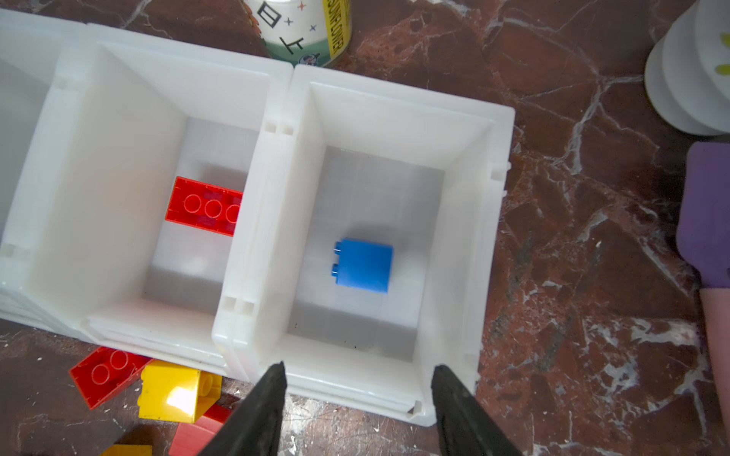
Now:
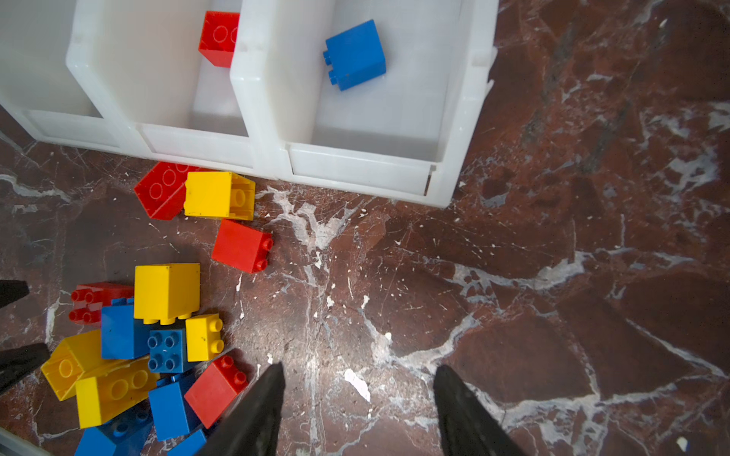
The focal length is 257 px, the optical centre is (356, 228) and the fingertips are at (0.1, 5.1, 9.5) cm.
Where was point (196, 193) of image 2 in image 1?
[155, 392]
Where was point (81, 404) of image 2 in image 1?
out of view
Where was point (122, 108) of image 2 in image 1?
[62, 310]
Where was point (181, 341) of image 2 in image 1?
out of view
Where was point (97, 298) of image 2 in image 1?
out of view
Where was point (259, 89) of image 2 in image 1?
[246, 349]
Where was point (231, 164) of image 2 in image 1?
[199, 362]
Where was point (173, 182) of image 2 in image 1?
[124, 366]
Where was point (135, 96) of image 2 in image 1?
[82, 290]
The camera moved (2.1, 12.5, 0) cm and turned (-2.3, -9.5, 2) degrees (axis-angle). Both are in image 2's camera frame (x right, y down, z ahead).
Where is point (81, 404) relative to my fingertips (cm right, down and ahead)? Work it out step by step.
Match in image 1: out of view, so can't triangulate
Depth by eye ≈ 18.6 cm
Right of the camera ≈ -20.1 cm
Down from the camera ≈ 12.0 cm
From the fingertips = (right, down, depth) - fingertips = (-20.1, 12.0, 18.6) - (0.1, 5.1, 9.5) = (-20.2, 6.9, 9.1) cm
Would the fingertips close on that exact spot? no
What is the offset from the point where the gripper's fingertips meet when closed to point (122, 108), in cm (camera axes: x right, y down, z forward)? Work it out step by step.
Match in image 1: (62, 310)
Lens distortion: small
With the camera's turn undone = (62, 310) rotated by (2.3, 9.5, -2) degrees = (150, 296)
Parallax in y = 296 - 108 = 188 px
Pixels from centre = 296 - 228 = 68 px
Depth = (focal length * move down - pixels from centre * move ahead) / parallax = (257 * 12.5 - 68 * 0) / 188 = (3212.5 - 0) / 188 = 3212.5 / 188 = 17.1 cm
Right of the camera ≈ -15.7 cm
Down from the camera ≈ -7.5 cm
From the fingertips = (right, down, depth) - fingertips = (-15.7, -7.5, 17.1) - (0.1, 5.1, 9.5) = (-15.8, -12.6, 7.6) cm
Would the fingertips close on that exact spot? no
